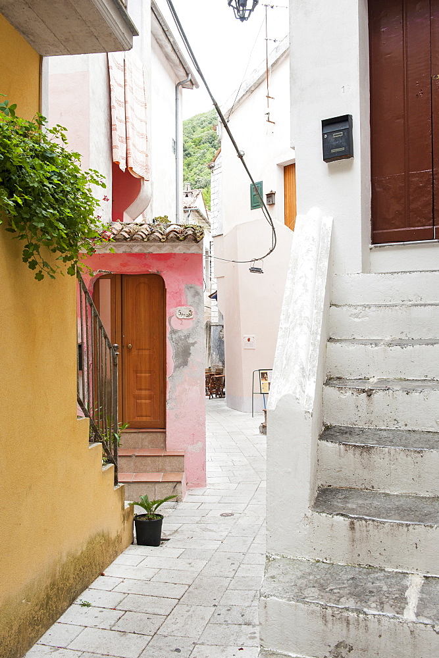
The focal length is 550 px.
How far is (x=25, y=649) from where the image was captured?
321cm

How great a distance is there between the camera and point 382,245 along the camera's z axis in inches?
172

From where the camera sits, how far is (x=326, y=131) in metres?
4.31

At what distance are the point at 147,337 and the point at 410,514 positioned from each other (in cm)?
586

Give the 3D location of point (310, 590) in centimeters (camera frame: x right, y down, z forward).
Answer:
(37, 107, 226)

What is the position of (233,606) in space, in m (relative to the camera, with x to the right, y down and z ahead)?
(0.09, 1.91, 3.80)

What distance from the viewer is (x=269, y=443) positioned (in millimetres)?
2564

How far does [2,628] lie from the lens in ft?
9.80

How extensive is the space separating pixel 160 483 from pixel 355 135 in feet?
15.1

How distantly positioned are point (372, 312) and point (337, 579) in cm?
182

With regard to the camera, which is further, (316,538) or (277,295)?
(277,295)

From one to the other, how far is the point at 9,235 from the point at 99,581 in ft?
9.08

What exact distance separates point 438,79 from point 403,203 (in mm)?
989

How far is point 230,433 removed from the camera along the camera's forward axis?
11898mm

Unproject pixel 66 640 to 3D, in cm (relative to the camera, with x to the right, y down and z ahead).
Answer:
(-93, 189, 337)

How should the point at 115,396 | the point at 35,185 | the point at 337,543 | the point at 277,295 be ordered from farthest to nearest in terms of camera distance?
1. the point at 277,295
2. the point at 115,396
3. the point at 35,185
4. the point at 337,543

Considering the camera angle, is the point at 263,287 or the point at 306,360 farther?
the point at 263,287

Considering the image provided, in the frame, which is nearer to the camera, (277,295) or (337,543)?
(337,543)

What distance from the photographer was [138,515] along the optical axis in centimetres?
544

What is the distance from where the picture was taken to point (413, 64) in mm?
4496

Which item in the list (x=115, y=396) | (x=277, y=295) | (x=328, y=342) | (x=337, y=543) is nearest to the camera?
(x=337, y=543)

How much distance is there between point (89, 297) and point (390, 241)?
8.47 ft

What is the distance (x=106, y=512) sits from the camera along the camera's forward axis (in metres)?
4.68
